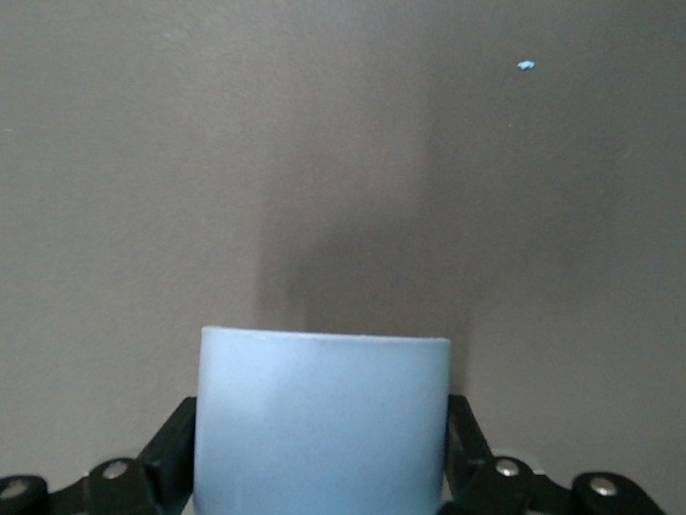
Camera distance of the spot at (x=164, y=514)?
117 millimetres
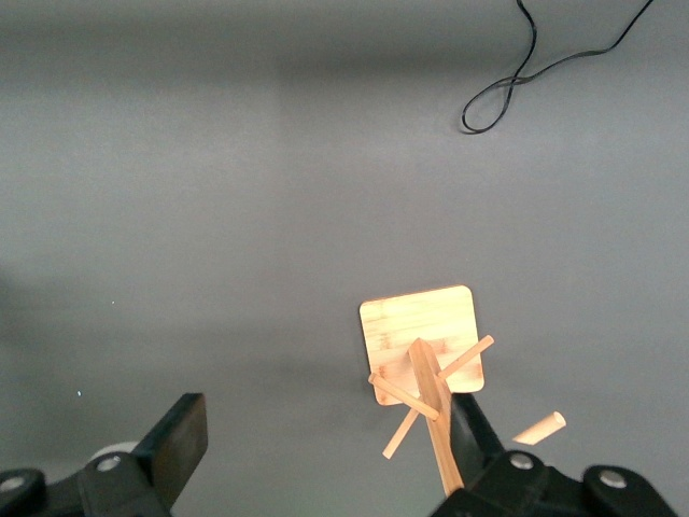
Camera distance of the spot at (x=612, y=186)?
577 millimetres
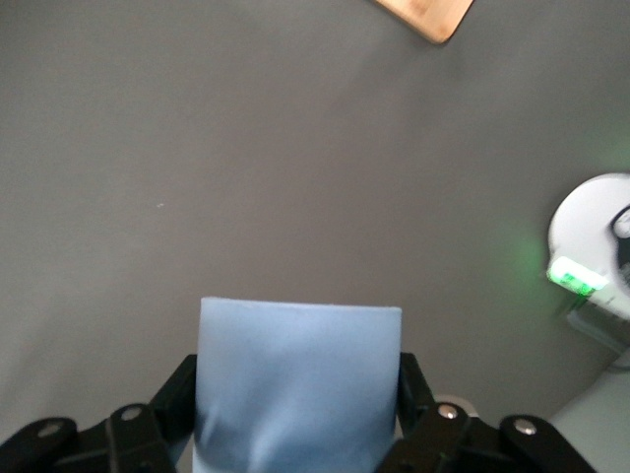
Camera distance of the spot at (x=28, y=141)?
502 millimetres
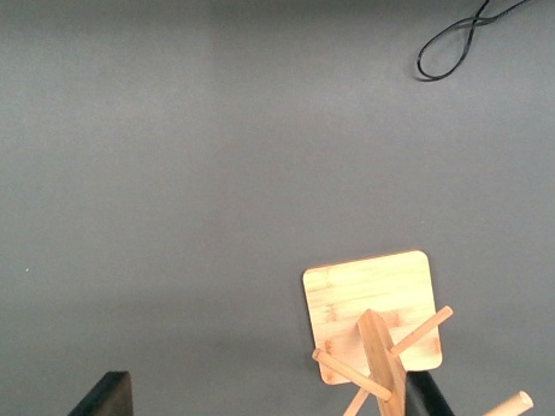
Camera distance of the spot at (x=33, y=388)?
650 millimetres
